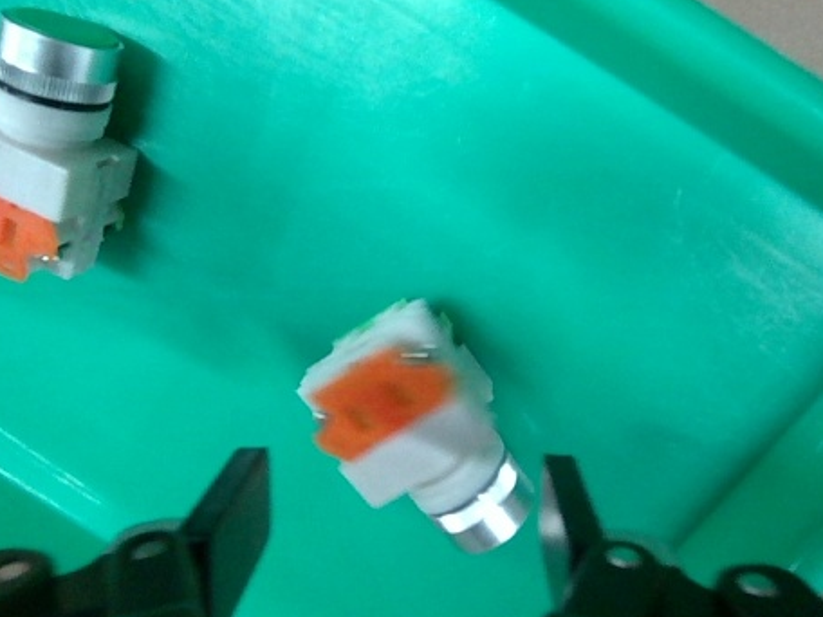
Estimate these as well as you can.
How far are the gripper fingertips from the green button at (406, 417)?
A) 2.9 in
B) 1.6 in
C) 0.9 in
C
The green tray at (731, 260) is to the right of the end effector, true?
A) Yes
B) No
A
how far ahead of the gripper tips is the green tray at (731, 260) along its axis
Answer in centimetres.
1.4 cm
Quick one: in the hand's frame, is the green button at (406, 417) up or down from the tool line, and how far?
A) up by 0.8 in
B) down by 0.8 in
A
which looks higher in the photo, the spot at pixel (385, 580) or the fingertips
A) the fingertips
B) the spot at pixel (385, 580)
A
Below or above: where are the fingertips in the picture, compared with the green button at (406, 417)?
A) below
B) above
A
